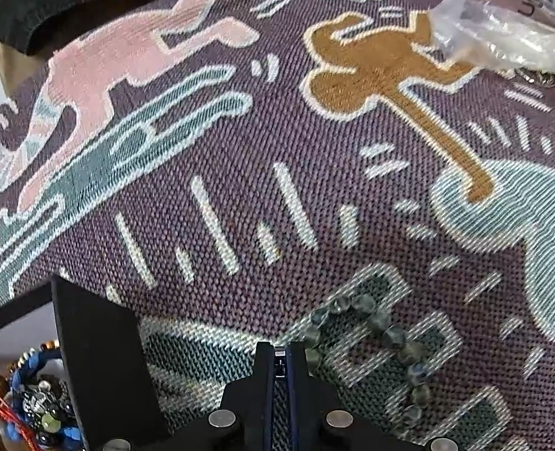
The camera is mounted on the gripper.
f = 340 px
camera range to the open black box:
106 millimetres
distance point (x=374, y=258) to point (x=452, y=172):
70 millimetres
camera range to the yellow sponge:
no yellow sponge visible
